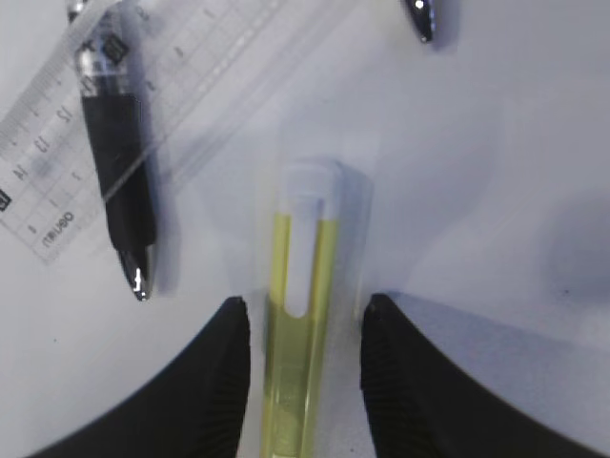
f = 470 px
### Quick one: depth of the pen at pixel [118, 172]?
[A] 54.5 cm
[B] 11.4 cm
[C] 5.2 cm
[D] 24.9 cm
B

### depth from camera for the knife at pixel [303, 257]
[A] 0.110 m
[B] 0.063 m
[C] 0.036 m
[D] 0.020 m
A

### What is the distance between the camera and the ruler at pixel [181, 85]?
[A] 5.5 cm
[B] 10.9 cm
B

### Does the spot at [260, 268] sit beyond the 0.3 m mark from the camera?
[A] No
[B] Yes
A

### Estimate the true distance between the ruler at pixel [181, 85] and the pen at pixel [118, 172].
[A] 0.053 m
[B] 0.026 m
B

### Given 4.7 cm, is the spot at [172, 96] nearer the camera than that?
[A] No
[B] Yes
A

